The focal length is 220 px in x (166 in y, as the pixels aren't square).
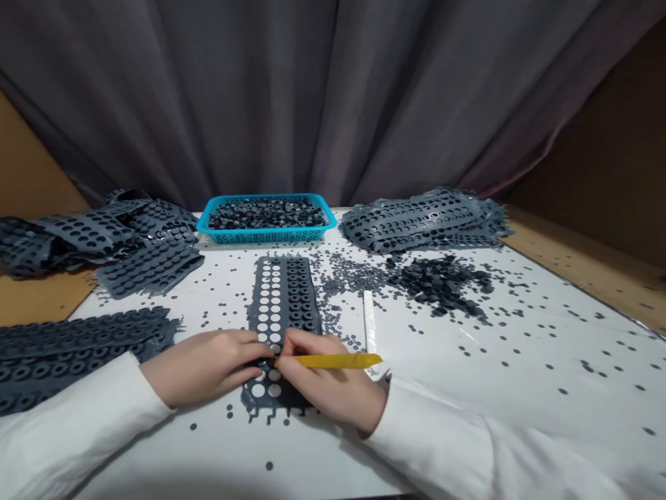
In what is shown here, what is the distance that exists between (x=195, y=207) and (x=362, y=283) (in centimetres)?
48.0

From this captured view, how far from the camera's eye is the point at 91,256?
0.940 ft

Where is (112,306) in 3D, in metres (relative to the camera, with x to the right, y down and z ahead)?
(-0.337, 0.118, 0.265)

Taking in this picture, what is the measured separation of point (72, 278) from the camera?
0.923 ft

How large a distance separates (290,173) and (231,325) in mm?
447

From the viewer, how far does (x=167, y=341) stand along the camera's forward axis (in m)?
0.228

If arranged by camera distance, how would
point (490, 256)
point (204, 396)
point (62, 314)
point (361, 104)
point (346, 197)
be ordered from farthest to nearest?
point (346, 197) > point (490, 256) > point (361, 104) > point (62, 314) > point (204, 396)

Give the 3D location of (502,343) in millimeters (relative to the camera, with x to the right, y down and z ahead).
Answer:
(207, 159, 347)

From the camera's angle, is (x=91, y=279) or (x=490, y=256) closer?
(x=91, y=279)

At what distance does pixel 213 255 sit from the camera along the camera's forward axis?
38.8 cm

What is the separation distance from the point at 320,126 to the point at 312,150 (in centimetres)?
5.7

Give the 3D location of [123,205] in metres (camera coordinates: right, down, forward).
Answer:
(-0.440, -0.125, 0.364)

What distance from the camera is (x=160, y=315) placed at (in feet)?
0.840

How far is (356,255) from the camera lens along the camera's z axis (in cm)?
45.7

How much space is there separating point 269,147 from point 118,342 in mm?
511

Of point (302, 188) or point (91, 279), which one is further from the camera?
point (302, 188)

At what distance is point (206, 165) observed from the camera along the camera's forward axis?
0.450 metres

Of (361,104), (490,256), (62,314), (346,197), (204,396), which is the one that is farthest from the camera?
(346,197)

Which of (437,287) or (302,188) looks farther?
(302,188)

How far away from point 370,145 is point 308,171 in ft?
0.497

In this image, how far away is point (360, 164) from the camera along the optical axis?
53.9 centimetres

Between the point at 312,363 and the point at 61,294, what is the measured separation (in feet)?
1.355

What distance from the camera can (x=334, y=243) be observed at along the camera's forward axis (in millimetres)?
482
